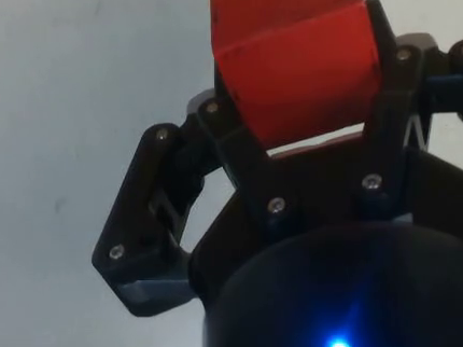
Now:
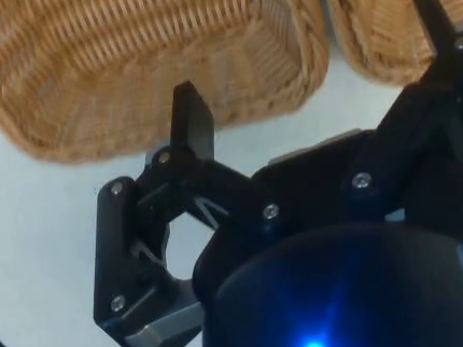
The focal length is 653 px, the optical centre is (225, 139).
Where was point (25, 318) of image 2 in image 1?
out of view
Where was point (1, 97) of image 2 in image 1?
out of view
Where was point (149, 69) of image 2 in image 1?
out of view
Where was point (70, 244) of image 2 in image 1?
out of view
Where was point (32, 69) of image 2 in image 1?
out of view
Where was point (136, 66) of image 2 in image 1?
out of view
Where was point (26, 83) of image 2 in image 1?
out of view
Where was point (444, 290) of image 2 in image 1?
on the gripper
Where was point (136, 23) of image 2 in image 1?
out of view
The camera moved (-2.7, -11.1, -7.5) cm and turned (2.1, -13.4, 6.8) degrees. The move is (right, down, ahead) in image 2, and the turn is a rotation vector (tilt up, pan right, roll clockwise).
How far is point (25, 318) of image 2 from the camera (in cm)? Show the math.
Match in image 1: out of view, so can't triangulate
Estimated depth ~ 59.7 cm
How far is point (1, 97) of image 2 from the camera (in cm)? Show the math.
Match in image 1: out of view, so can't triangulate
Estimated depth ~ 38.2 cm
